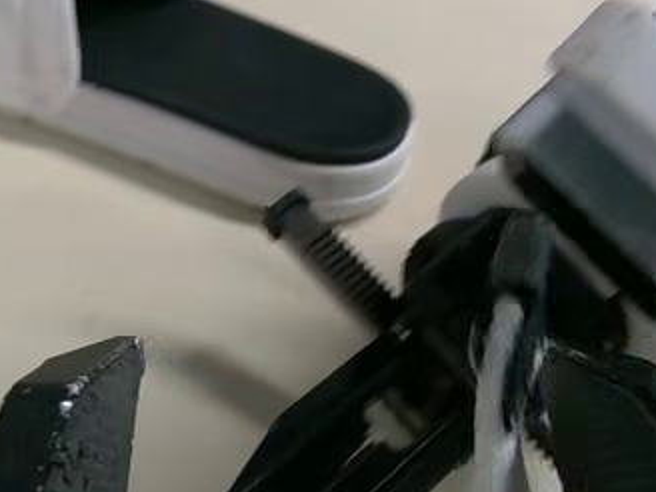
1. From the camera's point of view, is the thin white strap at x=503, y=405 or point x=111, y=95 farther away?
Point x=111, y=95
